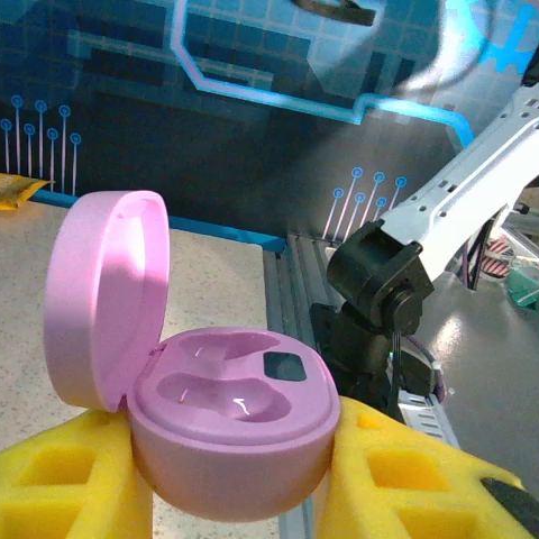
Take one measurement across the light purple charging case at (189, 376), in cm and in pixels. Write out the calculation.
Physical size ≈ 6.2 cm
Endpoints: (56, 243), (308, 495)
Size in pixels = √((308 - 56)² + (495 - 243)²) = 356 px
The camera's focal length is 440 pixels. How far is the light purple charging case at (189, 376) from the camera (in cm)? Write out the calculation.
Distance = focal length · physical size / size in pixels = 440 · 6.2 / 356 = 7.7 cm
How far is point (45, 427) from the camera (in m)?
0.337
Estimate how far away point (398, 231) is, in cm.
38.9
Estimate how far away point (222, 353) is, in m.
0.104
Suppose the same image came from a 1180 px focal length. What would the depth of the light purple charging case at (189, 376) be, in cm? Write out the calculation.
Distance = focal length · physical size / size in pixels = 1180 · 6.2 / 356 = 20.6 cm
